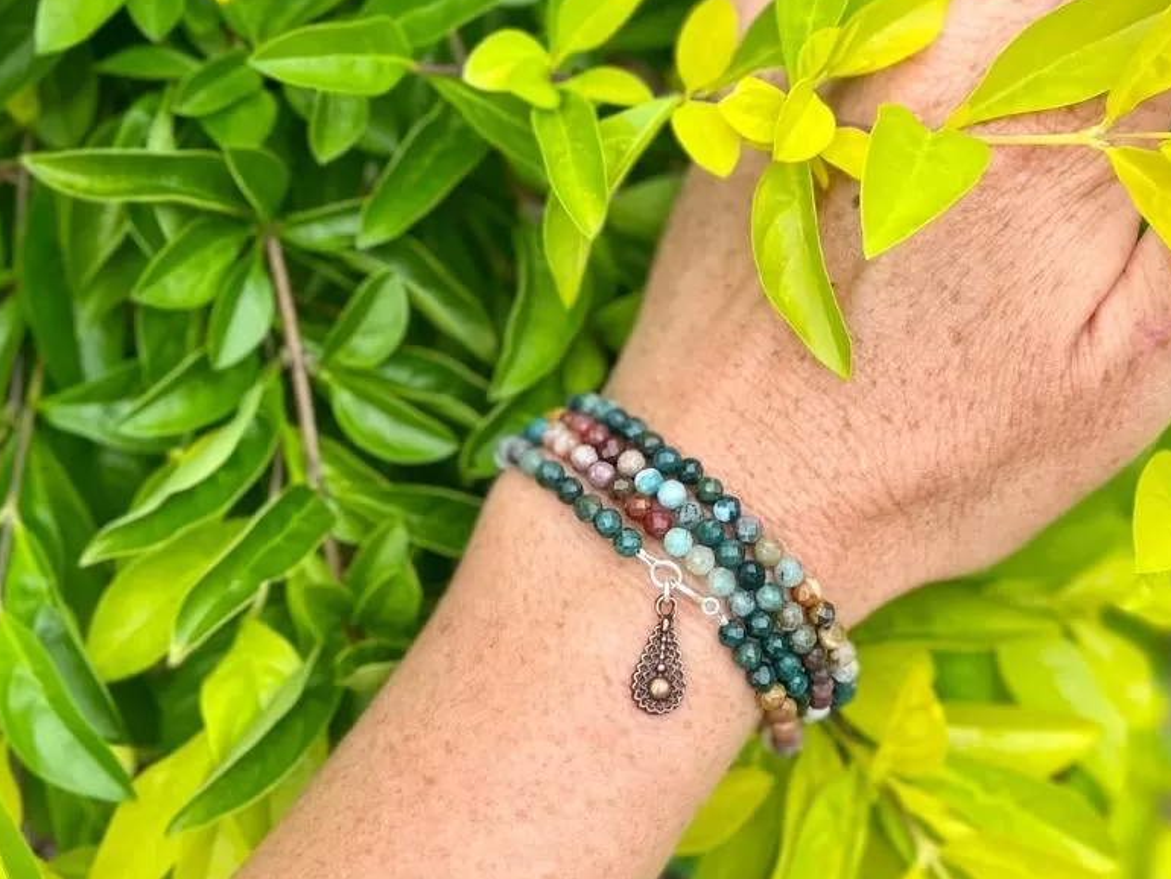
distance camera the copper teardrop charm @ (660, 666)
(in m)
0.376m

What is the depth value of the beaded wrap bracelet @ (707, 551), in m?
0.378m

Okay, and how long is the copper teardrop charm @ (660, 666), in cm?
1.9cm

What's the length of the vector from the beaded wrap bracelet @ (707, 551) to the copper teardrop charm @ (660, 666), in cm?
1.9cm

